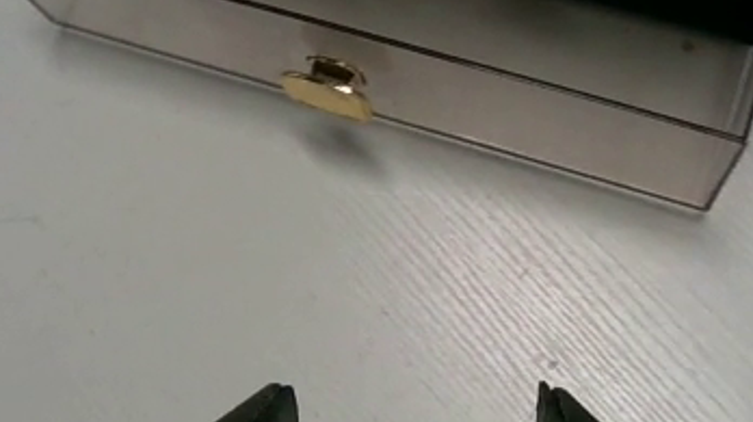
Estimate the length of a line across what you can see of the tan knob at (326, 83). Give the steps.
Physical size ≈ 3.4 cm
Edges: (286, 71), (364, 96)
Size in pixels = √((364 - 286)² + (96 - 71)²) = 82 px
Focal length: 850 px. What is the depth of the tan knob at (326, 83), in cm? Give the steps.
Depth = focal length · physical size / size in pixels = 850 · 3.4 / 82 = 35.2 cm
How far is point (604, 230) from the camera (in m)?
0.367
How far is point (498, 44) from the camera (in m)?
0.391
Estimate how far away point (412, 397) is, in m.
0.358
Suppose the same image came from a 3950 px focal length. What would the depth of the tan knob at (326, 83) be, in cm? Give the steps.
Depth = focal length · physical size / size in pixels = 3950 · 3.4 / 82 = 163.8 cm
